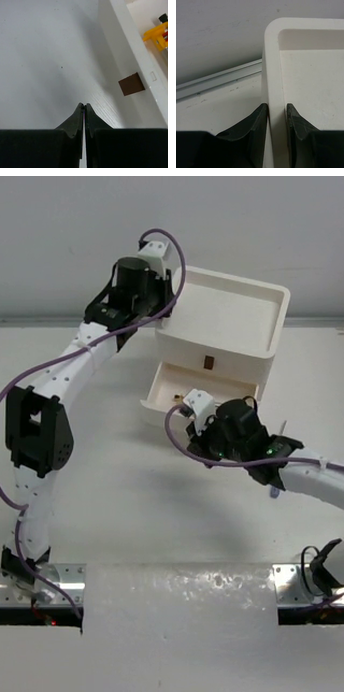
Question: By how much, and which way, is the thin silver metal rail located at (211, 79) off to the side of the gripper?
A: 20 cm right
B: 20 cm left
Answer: B: 20 cm left

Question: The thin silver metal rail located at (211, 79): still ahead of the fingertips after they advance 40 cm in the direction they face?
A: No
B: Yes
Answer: A: No

